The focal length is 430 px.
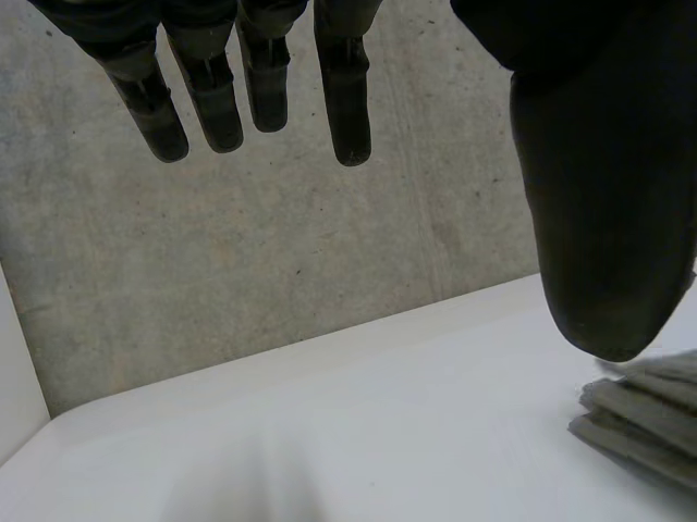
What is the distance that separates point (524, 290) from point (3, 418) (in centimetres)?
66.5

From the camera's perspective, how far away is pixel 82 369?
0.57 m

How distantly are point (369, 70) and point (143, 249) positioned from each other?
1.363ft

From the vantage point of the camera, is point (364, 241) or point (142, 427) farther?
point (364, 241)

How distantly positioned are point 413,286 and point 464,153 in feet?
0.75

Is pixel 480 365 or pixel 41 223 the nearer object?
pixel 480 365

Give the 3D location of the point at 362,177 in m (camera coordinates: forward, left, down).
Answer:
(0.642, -0.019, -0.130)

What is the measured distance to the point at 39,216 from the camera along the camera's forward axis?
0.55 m

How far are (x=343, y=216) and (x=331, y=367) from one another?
238 millimetres

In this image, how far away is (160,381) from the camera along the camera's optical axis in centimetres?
58.9

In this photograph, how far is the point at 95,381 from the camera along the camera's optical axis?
572 mm

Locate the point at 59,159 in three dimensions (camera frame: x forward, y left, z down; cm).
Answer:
(54.6, 37.4, -13.6)

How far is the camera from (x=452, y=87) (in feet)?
2.19

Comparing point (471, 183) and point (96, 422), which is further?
point (471, 183)

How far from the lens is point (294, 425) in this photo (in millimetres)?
373

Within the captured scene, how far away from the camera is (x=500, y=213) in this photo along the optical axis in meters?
0.70

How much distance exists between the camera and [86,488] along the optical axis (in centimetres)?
34.4

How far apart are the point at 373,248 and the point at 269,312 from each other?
0.596ft

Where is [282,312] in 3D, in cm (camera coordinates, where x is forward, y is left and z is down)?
(62.6, 9.8, 7.0)

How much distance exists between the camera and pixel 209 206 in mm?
592

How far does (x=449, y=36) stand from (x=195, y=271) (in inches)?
20.64
